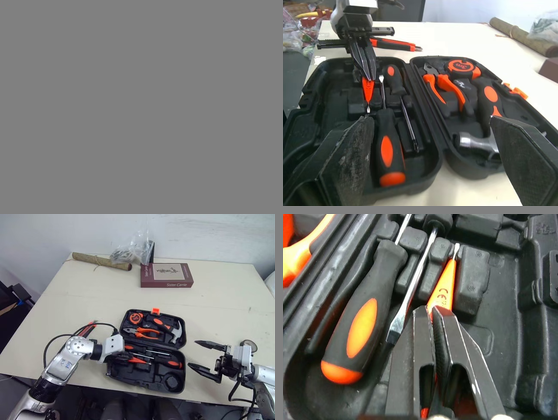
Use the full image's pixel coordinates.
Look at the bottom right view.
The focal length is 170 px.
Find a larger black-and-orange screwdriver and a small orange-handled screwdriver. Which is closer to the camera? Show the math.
Larger black-and-orange screwdriver: pixel (364, 326), depth ≈ 8.7 cm
Small orange-handled screwdriver: pixel (444, 286), depth ≈ 10.9 cm
Depths: 8.7 < 10.9
Closer: larger black-and-orange screwdriver
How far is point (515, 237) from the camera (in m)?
0.142
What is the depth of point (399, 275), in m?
0.113
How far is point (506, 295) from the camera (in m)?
0.126
